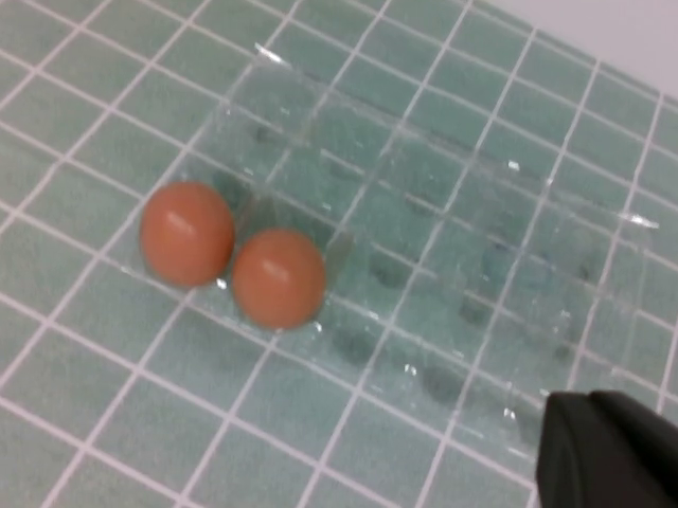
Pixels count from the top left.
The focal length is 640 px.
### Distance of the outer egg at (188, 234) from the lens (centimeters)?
28.1cm

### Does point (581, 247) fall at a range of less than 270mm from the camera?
no

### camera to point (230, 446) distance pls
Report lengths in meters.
0.296m

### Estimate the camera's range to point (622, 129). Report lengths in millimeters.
421mm

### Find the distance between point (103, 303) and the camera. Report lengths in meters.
0.313m

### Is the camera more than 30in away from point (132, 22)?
no

